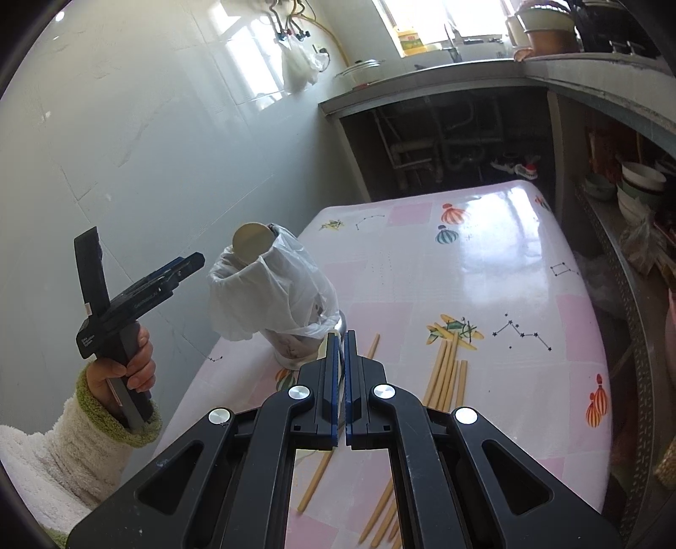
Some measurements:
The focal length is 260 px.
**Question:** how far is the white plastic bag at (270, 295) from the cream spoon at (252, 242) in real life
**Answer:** About 87 mm

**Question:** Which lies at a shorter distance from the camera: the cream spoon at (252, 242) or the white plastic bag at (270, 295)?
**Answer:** The white plastic bag

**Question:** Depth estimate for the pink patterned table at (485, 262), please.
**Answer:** About 346 mm

